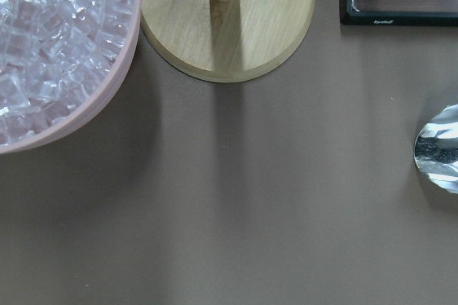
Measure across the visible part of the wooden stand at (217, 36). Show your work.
Actual size ≈ 13.2 cm
Endpoints: (147, 36), (304, 36)
Size in the image = 304 − 147 = 157 px
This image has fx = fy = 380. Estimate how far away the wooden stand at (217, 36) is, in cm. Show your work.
Distance from the camera = focal length × actual size / size in the image = 380 × 13.2 / 157 = 31.9 cm
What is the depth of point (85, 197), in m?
0.31
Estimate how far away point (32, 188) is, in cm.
30.8
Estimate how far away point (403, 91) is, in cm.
32.6
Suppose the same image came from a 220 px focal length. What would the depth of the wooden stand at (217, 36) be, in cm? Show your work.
Distance from the camera = focal length × actual size / size in the image = 220 × 13.2 / 157 = 18.5 cm
